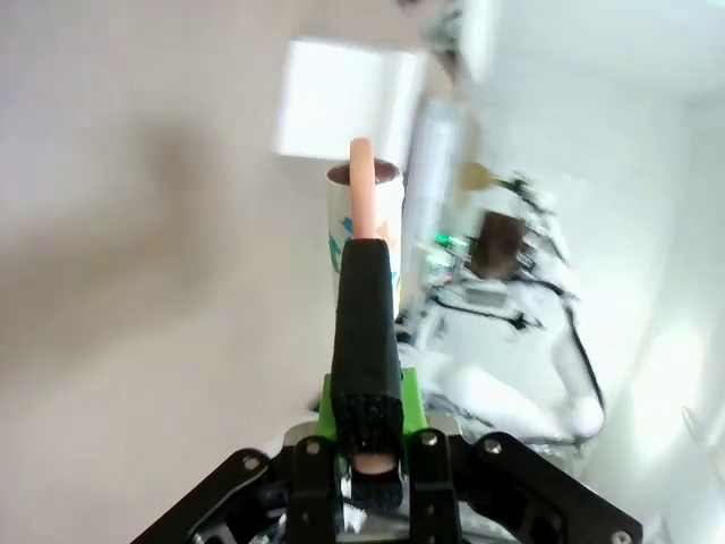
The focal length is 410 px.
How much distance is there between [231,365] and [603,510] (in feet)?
1.107

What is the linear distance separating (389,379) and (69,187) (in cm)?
18.2

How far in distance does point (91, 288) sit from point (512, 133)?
3.955m

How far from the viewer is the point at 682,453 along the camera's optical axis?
199.8 centimetres

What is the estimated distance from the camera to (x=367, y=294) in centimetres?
14.0

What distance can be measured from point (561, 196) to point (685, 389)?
2.067 meters

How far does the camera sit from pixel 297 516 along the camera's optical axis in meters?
0.082

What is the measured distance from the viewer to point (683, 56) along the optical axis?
2193 millimetres

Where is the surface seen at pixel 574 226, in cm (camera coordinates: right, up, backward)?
(192.6, 63.6, -349.7)

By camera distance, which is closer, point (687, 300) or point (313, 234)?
point (313, 234)

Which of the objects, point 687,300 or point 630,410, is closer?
point 687,300

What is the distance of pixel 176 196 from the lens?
240mm

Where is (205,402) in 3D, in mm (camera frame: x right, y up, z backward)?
(-144, -96, -330)

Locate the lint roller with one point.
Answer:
(363, 214)

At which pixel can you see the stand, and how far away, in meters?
[340, 100], 0.331 meters

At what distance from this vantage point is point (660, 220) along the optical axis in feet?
10.352

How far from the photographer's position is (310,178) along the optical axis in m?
0.408

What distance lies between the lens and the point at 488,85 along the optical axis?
350.2cm

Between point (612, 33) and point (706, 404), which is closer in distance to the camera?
point (706, 404)
